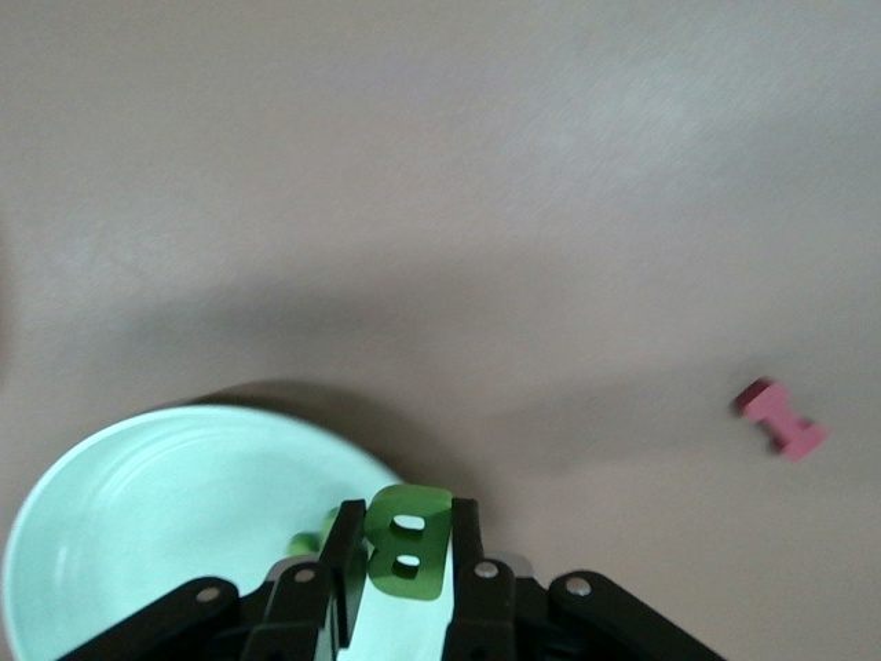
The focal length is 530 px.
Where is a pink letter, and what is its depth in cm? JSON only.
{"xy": [779, 417], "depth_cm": 20.3}
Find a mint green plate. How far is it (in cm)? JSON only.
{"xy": [138, 522], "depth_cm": 23.6}
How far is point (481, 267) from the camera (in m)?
0.208
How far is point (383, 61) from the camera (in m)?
0.195
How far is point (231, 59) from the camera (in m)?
0.199
